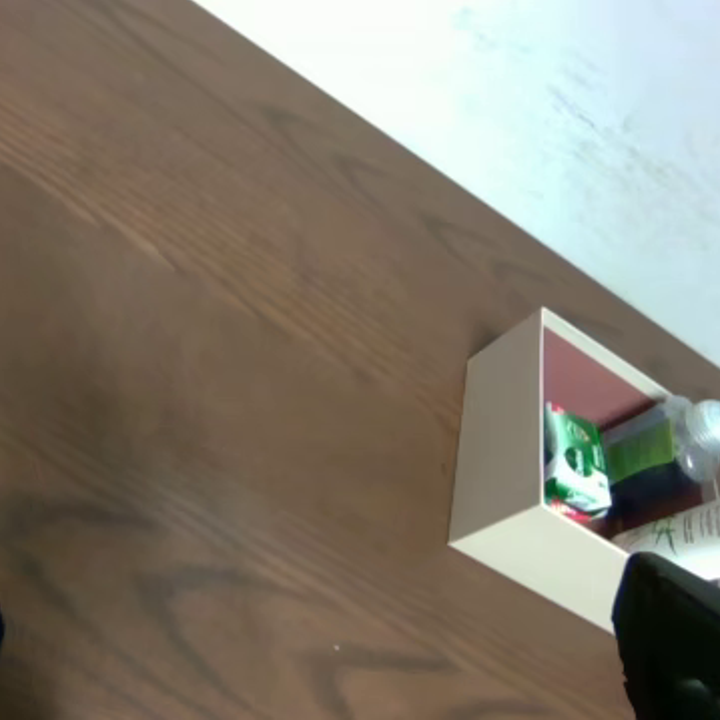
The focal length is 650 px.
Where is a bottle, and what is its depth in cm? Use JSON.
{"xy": [662, 448], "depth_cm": 52.2}
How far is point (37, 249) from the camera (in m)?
0.430
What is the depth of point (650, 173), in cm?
68.4
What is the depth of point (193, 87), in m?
0.599
